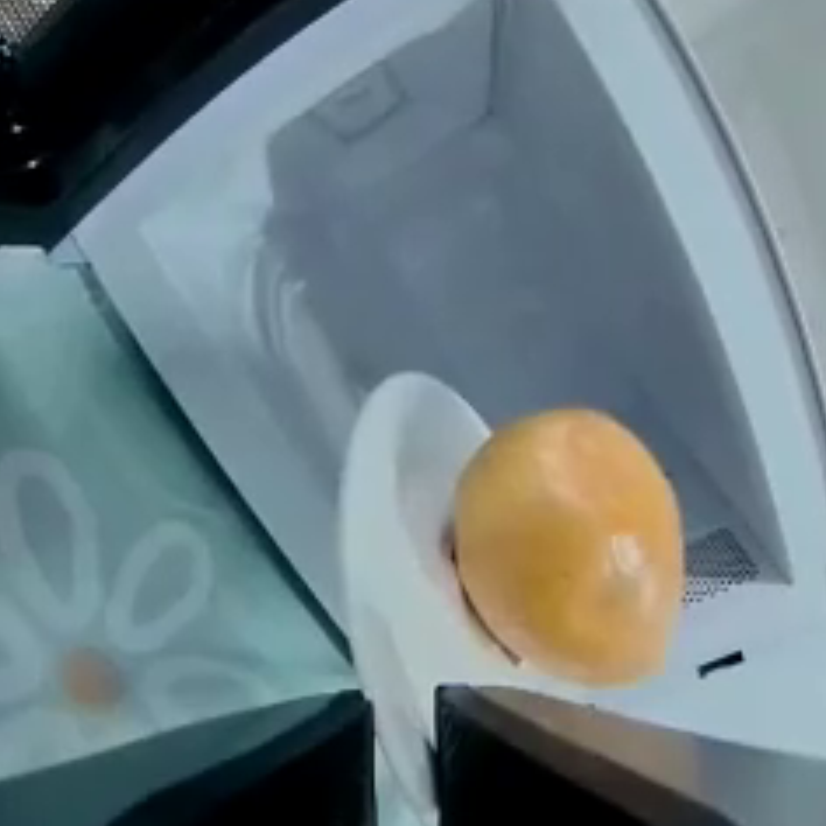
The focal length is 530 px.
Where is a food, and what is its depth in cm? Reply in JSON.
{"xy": [568, 516], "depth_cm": 10.7}
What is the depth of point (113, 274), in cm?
20.0
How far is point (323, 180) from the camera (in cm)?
35.4
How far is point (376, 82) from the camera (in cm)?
25.9
